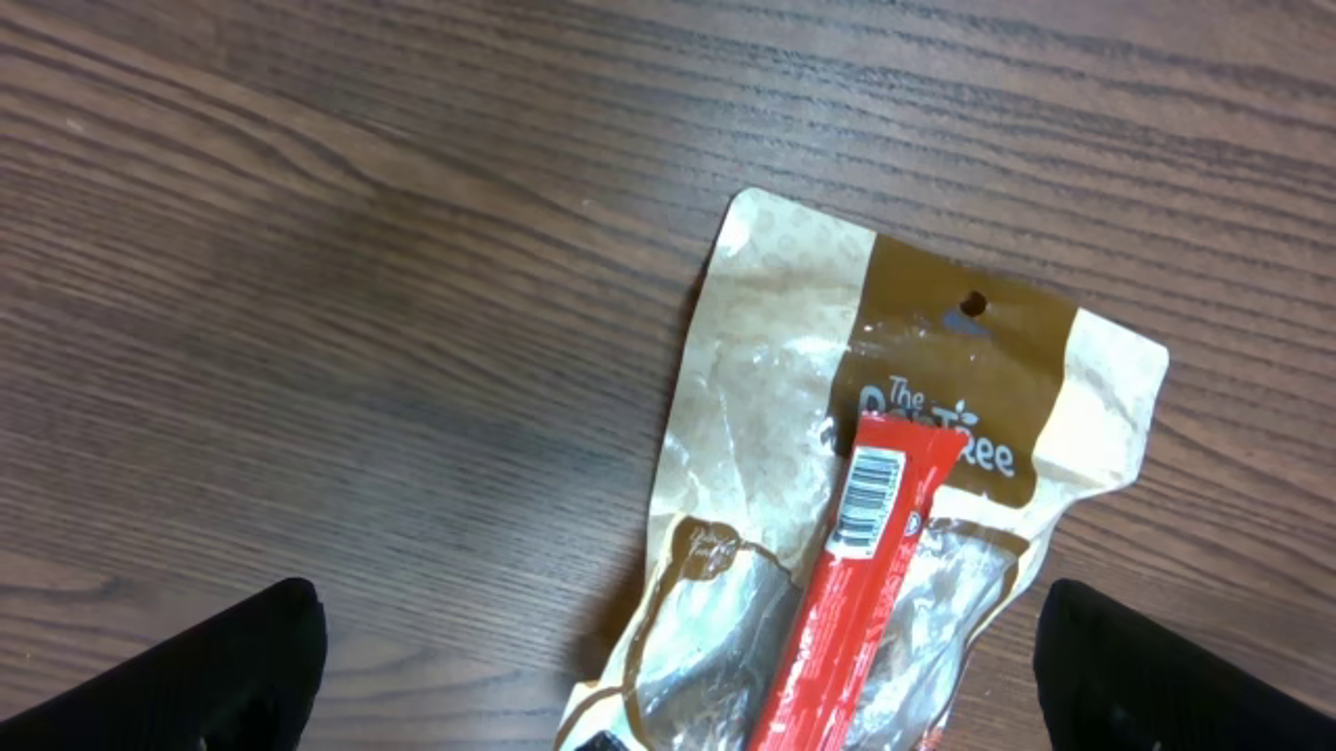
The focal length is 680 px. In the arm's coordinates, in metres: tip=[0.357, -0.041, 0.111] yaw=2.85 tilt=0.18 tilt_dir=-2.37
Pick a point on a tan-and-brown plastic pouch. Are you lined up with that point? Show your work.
Tan-and-brown plastic pouch: pixel (919, 397)
Where the gripper would land: (635, 371)
Offset right in the picture: about 0.081 m
Offset up in the picture: about -0.003 m
Picture right, in the arm's axes = (cos(yaw), sin(yaw)) = (cos(2.85), sin(2.85)) = (-0.958, 0.287)
Picture up, in the arm's axes = (-sin(yaw), cos(yaw)) = (-0.287, -0.958)
Move = offset right * picture right + offset up * picture up = 0.081 * (-0.958, 0.287) + (-0.003) * (-0.287, -0.958) = (-0.077, 0.026) m
New position = tip + move = (0.357, -0.041) + (-0.077, 0.026) = (0.280, -0.015) m
Distance to move = sqrt((-0.077)^2 + 0.026^2) = 0.081 m
Lined up (within 0.02 m)? 0.081 >= 0.02, so no
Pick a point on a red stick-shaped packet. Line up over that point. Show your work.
Red stick-shaped packet: pixel (867, 564)
Where the gripper would land: (635, 371)
Offset right in the picture: about 0.065 m
Offset up in the picture: about -0.049 m
Picture right, in the arm's axes = (cos(yaw), sin(yaw)) = (cos(2.85), sin(2.85)) = (-0.958, 0.287)
Picture up, in the arm's axes = (-sin(yaw), cos(yaw)) = (-0.287, -0.958)
Move = offset right * picture right + offset up * picture up = 0.065 * (-0.958, 0.287) + (-0.049) * (-0.287, -0.958) = (-0.048, 0.066) m
New position = tip + move = (0.357, -0.041) + (-0.048, 0.066) = (0.309, 0.025) m
Distance to move = sqrt((-0.048)^2 + 0.066^2) = 0.082 m
Lined up already (within 0.02 m)? 0.082 >= 0.02, so no
